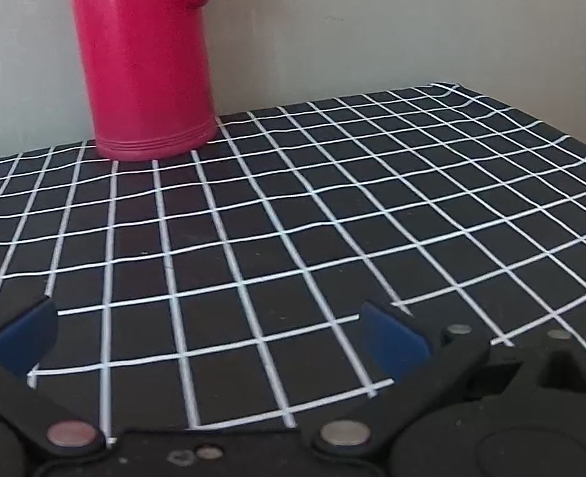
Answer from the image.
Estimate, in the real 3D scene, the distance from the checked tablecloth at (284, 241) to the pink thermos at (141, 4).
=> Taking depth into account, the checked tablecloth at (284, 241) and the pink thermos at (141, 4) are 25.2 cm apart.
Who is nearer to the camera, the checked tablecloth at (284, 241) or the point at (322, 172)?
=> In this photo, of the checked tablecloth at (284, 241) and the point at (322, 172), the one closer to the camera is the checked tablecloth at (284, 241).
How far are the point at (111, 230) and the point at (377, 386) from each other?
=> As the crow flies, the point at (111, 230) to the point at (377, 386) is 21.9 cm.
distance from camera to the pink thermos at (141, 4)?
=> The camera depth at the pink thermos at (141, 4) is 36.0 cm.
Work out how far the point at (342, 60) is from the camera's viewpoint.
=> From where the picture was taken, the point at (342, 60) is about 56.8 cm away.
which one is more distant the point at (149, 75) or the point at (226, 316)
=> Of the point at (149, 75) and the point at (226, 316), the one farther from the camera is the point at (149, 75).
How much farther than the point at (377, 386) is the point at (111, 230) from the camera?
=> Relative to the point at (377, 386), the point at (111, 230) is further back by 11.8 cm.
